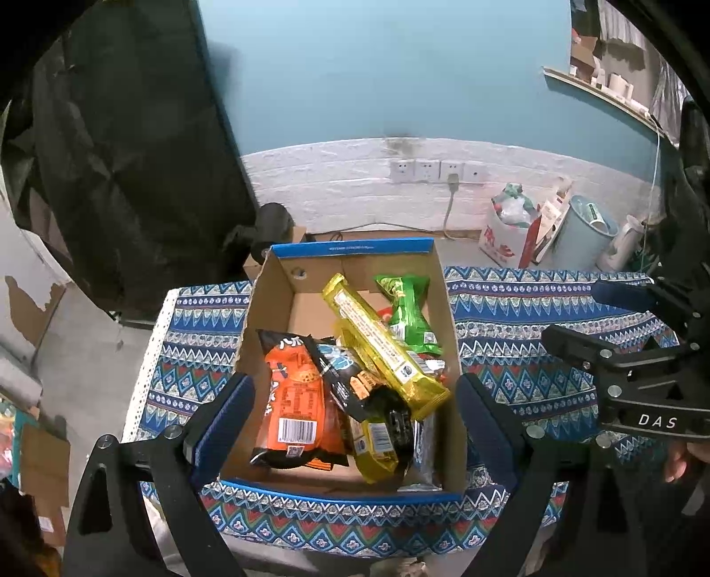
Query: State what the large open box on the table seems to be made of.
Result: Brown cardboard
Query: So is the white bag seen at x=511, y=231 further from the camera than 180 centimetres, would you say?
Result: no
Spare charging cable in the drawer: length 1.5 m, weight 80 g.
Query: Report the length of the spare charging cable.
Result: The spare charging cable is 1.5 m long.
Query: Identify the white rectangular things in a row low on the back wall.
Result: They are electrical wall sockets.
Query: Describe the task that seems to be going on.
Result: A gripper seems to be packing snack packets into a box or picking them out of it.
